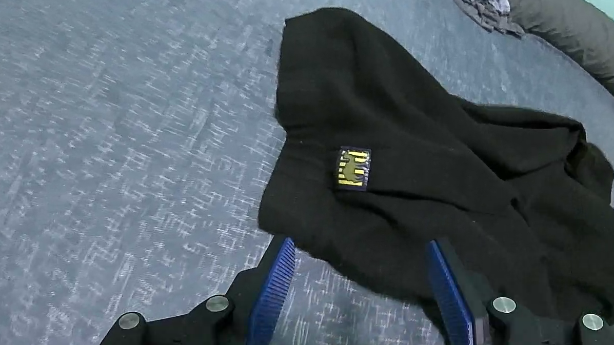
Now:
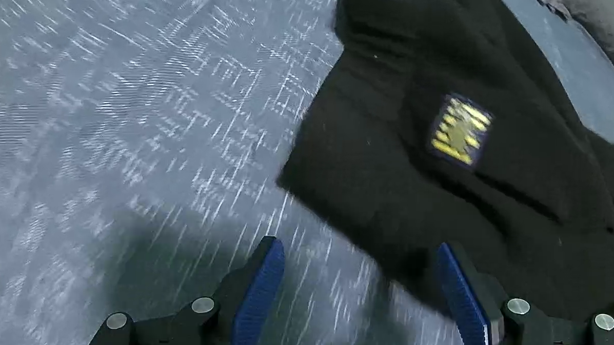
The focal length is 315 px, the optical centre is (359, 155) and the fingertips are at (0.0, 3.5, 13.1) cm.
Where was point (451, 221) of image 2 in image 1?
[373, 235]
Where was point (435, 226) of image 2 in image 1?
[365, 242]
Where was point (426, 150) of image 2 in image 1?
[337, 188]
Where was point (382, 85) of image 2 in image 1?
[309, 159]
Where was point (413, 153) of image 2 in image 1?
[335, 193]
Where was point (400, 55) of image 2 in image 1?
[313, 135]
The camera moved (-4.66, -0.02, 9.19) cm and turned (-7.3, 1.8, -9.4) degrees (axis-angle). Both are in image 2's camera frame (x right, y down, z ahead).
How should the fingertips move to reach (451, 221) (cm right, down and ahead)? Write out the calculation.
Same point in image 1: (373, 235)
Lens distortion: small
With the camera's turn undone = (373, 235) rotated by (7.3, -1.8, 9.4) degrees = (353, 194)
Shift in x = 353 - 451 = -98 px
Pixels from centre = 353 - 359 = -6 px
Depth = (focal length * move right - pixels from centre * move ahead) / shift = (315 * (-4.66) - (-6) * 9.19) / (-98) = (-1467.9 - (-55.14)) / (-98) = -1412.76 / (-98) = 14.4 cm
Right of the camera ≈ 4.4 cm
Down from the camera ≈ 3.2 cm
Offset = (right, down, depth) - fingertips = (4.4, 3.2, 14.4) - (0.0, 3.5, 13.1) = (4.4, -0.3, 1.3) cm
Between the fingers? maybe
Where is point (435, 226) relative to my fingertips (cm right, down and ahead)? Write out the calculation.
Same point in image 1: (365, 242)
Lens distortion: small
With the camera's turn undone = (365, 242) rotated by (7.3, -1.8, 9.4) degrees = (344, 199)
Shift in x = 344 - 435 = -91 px
Pixels from centre = 344 - 359 = -15 px
Depth = (focal length * move right - pixels from centre * move ahead) / shift = (315 * (-4.66) - (-15) * 9.19) / (-91) = (-1467.9 - (-137.85)) / (-91) = -1330.05 / (-91) = 14.6 cm
Right of the camera ≈ 3.7 cm
Down from the camera ≈ 3.4 cm
Offset = (right, down, depth) - fingertips = (3.7, 3.4, 14.6) - (0.0, 3.5, 13.1) = (3.7, -0.1, 1.5) cm
Between the fingers? maybe
